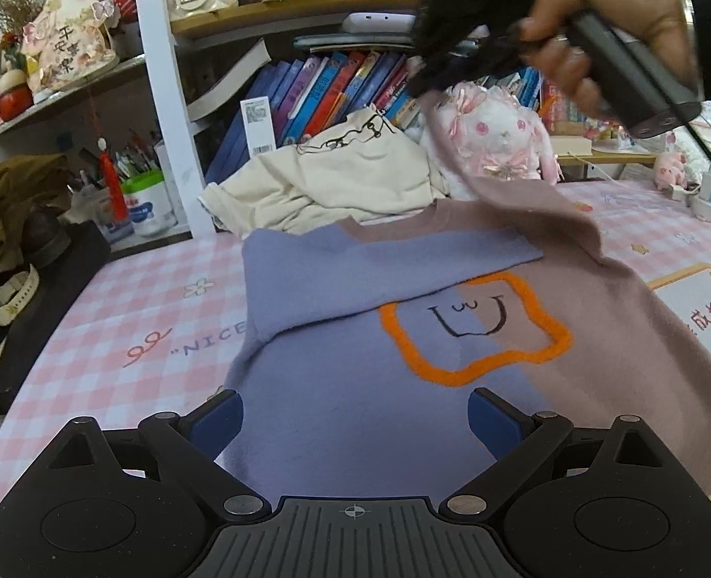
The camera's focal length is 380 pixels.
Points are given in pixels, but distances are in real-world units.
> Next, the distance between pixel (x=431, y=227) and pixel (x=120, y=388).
380 millimeters
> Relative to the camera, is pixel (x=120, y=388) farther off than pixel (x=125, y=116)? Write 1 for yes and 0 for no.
0
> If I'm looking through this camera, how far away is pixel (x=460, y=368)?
254 millimeters
